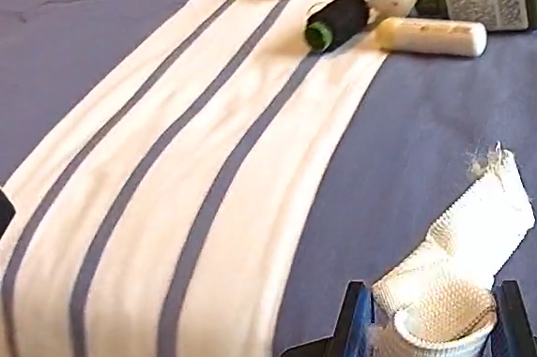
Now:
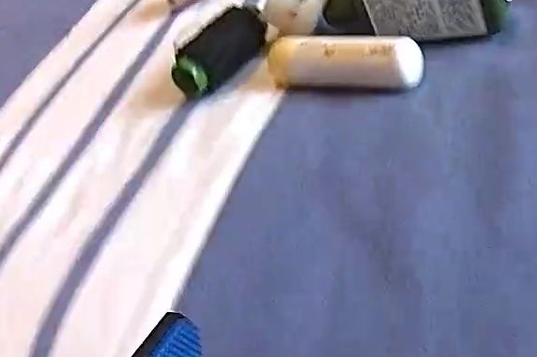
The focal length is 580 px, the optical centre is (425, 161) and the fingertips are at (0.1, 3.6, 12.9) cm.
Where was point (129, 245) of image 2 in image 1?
[284, 134]
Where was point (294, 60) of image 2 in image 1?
[397, 32]
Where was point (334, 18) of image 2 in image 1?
[422, 9]
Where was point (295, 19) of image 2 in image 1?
[396, 6]
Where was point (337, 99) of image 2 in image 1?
[425, 60]
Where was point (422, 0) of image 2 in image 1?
[487, 3]
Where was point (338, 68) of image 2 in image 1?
[429, 40]
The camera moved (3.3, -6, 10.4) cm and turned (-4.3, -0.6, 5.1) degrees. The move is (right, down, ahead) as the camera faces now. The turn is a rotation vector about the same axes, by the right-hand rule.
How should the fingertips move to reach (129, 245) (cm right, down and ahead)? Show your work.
In image 1: (284, 134)
Lens distortion: too large to triangulate
Depth ≈ 18.3 cm
Right of the camera ≈ -10.4 cm
Down from the camera ≈ 3.0 cm
From the fingertips = (right, down, depth) - fingertips = (-10.4, 3.0, 18.3) - (0.1, 3.6, 12.9) = (-10.5, -0.6, 5.4) cm
Would closing now pinch that exact spot? no
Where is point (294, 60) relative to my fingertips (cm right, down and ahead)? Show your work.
In image 1: (397, 32)
Lens distortion: small
Without the rotation = (397, 32) rotated by (4.3, 0.6, -5.1) degrees = (389, -12)
Shift in x = 389 - 294 = 95 px
Pixels from centre = 389 - 425 = -36 px
Depth = (focal length × move right - pixels from centre × move ahead) / shift = (580 × 3.3 - (-36) × 10.4) / 95 = (1914 - (-374.4)) / 95 = 2288.4 / 95 = 24.1 cm
Right of the camera ≈ -5.6 cm
Down from the camera ≈ -4.3 cm
From the fingertips = (right, down, depth) - fingertips = (-5.6, -4.3, 24.1) - (0.1, 3.6, 12.9) = (-5.7, -7.9, 11.2) cm
Would closing now pinch that exact spot? no
